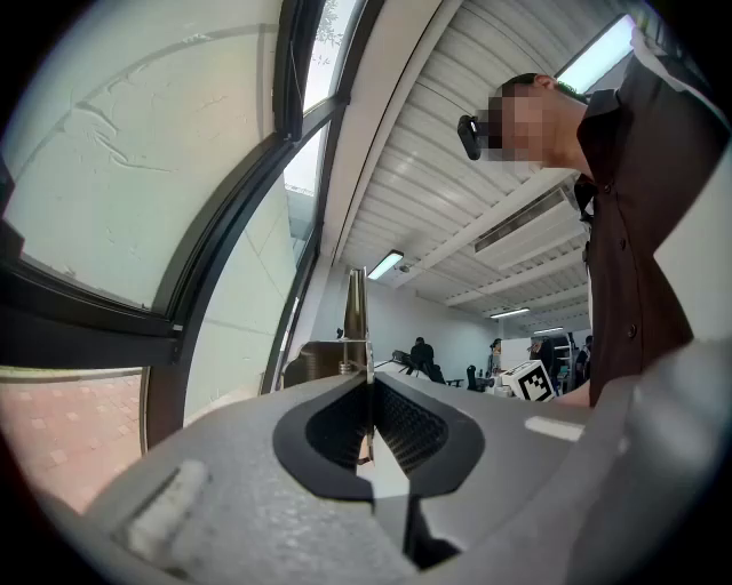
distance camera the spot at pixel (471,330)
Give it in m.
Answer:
4.08
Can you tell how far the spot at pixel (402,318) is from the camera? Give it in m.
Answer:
3.71
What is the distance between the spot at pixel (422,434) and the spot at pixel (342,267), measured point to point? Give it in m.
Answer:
3.60
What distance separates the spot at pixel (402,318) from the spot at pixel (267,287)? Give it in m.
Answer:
3.01
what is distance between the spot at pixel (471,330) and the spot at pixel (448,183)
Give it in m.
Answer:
3.80
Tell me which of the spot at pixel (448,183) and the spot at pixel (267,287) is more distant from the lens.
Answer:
spot at pixel (448,183)
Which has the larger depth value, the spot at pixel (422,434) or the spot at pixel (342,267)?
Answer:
spot at pixel (342,267)
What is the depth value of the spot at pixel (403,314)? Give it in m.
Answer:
3.74
